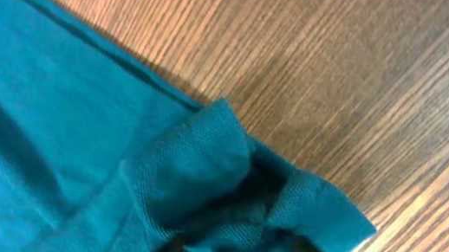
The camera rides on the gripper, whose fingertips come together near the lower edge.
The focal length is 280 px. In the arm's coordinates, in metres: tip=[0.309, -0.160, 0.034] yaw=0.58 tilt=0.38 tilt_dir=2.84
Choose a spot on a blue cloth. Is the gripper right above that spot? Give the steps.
Blue cloth: pixel (113, 166)
Spot straight below the gripper: (246, 242)
Error right in the image: about -0.086 m
Error up in the image: about 0.012 m
Image right, in the arm's axes = (cos(yaw), sin(yaw)) = (cos(0.58), sin(0.58)) = (0.836, 0.548)
Image up, in the arm's axes = (-sin(yaw), cos(yaw)) = (-0.548, 0.836)
Move = error right * image right + error up * image up = -0.086 * (0.836, 0.548) + 0.012 * (-0.548, 0.836) = (-0.078, -0.037) m
New position = tip + move = (0.309, -0.160) + (-0.078, -0.037) = (0.231, -0.197) m
Length of the move = sqrt((-0.078)^2 + (-0.037)^2) = 0.086 m
Lined up (within 0.02 m)? 0.086 >= 0.02, so no
